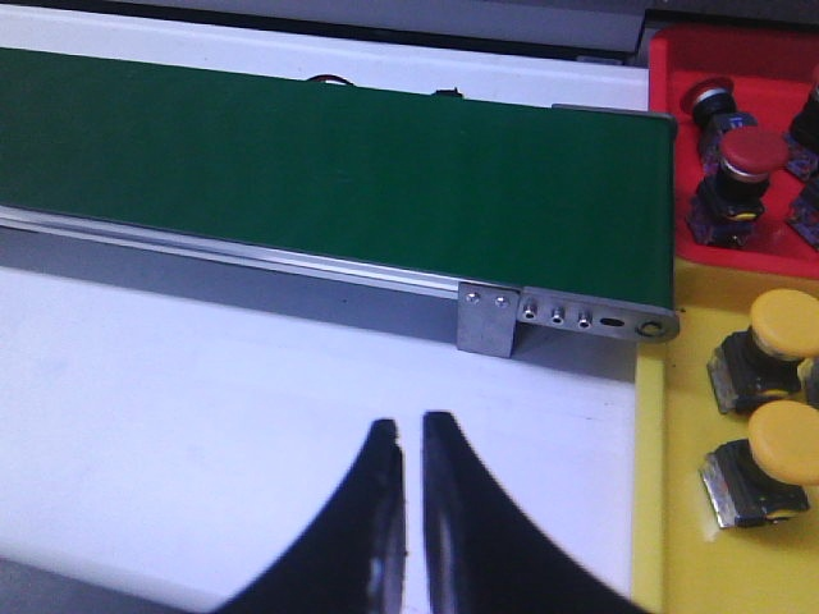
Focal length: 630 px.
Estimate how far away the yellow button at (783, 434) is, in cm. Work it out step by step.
Physical span ≈ 3.5 cm
Endpoints: (783, 401), (783, 481)
Span in the image = 481 − 401 = 80 px
Distance = focal length × physical span ÷ span in the image = 630 × 3.5 ÷ 80 = 27.6 cm
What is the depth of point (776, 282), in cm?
37.9
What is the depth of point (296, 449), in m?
0.361
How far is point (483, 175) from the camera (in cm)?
38.3
